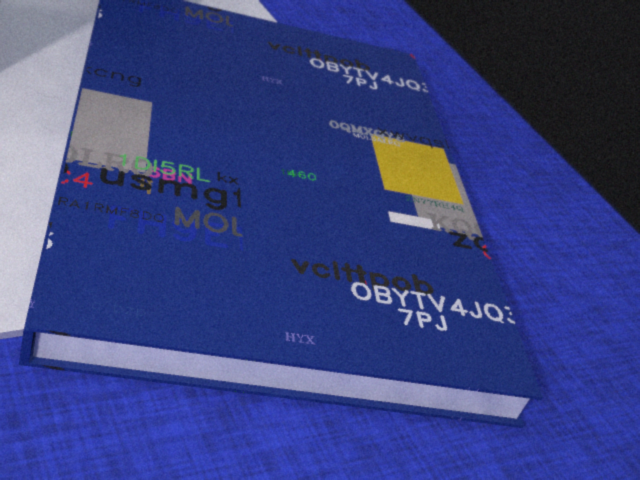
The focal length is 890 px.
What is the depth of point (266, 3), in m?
0.377
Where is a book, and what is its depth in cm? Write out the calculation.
Location: (268, 225)
Edge pixels: (58, 177), (479, 230)
Size in the image = sqrt((479 - 58)**2 + (230 - 177)**2) = 424 px
Physical size ~ 11.9 cm
Depth = focal length * physical size / size in the image = 890 * 11.9 / 424 = 25.0 cm
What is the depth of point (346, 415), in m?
0.208
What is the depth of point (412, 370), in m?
0.206
